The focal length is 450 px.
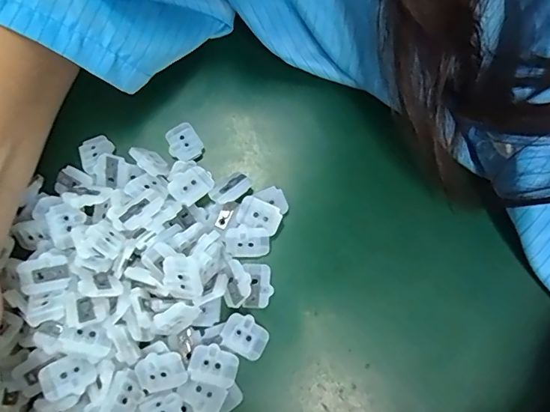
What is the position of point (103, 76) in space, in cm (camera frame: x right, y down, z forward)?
(-8.2, -6.2, 21.3)

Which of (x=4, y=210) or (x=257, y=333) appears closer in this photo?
(x=4, y=210)

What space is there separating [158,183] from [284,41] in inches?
3.82

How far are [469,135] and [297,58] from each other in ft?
0.314

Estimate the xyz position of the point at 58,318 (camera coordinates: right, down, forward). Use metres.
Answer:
(-0.096, 0.050, 0.199)

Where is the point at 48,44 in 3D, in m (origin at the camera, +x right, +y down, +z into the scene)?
(-0.098, -0.070, 0.194)

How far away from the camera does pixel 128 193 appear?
222 millimetres

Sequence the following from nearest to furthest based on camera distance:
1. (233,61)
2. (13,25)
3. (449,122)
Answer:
(13,25) → (449,122) → (233,61)

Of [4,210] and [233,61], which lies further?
[233,61]

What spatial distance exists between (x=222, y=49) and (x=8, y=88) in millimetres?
122

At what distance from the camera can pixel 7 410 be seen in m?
0.208

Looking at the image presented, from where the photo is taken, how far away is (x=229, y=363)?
207mm

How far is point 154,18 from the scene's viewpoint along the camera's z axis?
226 mm

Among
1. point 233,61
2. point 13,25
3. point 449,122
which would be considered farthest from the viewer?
point 233,61

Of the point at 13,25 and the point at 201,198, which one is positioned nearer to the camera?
the point at 13,25

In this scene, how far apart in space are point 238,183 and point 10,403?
0.148 meters

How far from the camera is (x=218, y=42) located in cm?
26.2

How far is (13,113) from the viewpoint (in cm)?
18.6

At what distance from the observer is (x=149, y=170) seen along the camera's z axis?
230mm

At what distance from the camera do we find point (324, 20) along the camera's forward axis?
214 millimetres

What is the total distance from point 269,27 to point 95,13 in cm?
8.1

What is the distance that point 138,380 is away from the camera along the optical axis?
7.89 inches
